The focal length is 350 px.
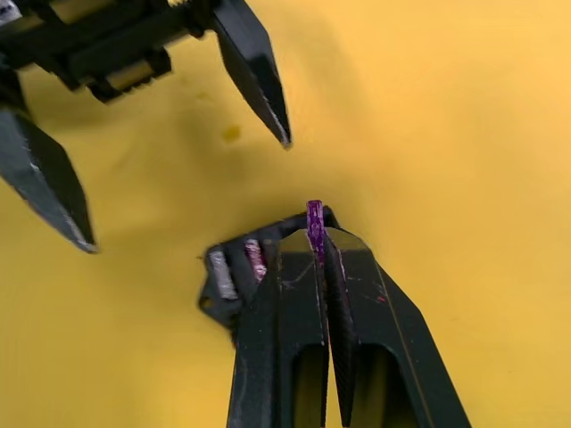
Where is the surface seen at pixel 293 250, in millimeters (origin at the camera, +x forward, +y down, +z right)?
(79, 9, 1)

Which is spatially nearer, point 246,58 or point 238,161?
point 246,58

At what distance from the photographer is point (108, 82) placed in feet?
0.484

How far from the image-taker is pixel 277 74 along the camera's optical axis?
0.407 ft

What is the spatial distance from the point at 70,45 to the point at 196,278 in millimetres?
109

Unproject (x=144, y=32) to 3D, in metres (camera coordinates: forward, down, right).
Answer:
(0.138, -0.071, -0.057)

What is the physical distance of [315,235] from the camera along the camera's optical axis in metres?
0.091

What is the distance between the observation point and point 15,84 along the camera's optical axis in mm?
125

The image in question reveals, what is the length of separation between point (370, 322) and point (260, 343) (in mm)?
20

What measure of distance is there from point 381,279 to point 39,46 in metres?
0.138

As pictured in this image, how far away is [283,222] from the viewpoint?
172 millimetres

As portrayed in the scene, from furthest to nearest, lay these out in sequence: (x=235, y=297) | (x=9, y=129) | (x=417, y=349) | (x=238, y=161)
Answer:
(x=238, y=161)
(x=235, y=297)
(x=9, y=129)
(x=417, y=349)

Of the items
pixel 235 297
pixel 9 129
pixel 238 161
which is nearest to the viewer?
pixel 9 129

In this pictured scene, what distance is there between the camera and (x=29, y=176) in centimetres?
10.9

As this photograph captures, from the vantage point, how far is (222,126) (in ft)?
0.676

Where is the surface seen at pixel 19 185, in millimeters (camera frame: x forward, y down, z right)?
(109, -8, -85)

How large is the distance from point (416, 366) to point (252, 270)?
0.106 meters

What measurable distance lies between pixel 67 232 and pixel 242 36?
89mm

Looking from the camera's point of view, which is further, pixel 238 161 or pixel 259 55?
pixel 238 161

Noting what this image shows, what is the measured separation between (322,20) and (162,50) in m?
0.136

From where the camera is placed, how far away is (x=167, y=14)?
0.453 feet

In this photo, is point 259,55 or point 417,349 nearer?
point 417,349

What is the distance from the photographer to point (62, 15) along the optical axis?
118mm
